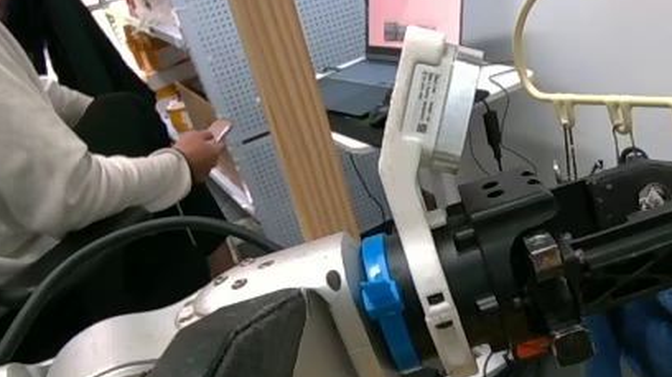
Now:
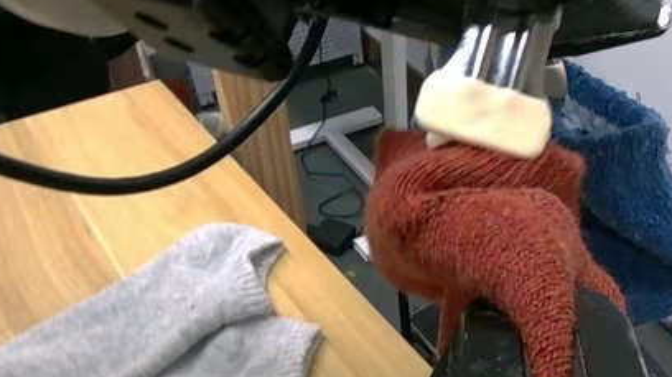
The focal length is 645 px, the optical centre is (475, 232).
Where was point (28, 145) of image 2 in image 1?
hidden
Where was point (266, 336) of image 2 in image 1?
out of view
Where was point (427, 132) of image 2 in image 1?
moved
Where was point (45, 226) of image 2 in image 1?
out of view
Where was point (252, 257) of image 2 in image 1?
out of view
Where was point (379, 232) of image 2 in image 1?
moved
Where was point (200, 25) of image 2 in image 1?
moved
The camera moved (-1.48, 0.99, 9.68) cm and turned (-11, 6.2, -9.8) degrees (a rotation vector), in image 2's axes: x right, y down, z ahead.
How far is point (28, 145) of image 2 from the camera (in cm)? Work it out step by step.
In image 1: hidden, so can't triangulate
Estimated depth ≈ 47.1 cm
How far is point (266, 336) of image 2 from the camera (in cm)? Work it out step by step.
In image 1: out of view, so can't triangulate
Estimated depth ≈ 32.8 cm
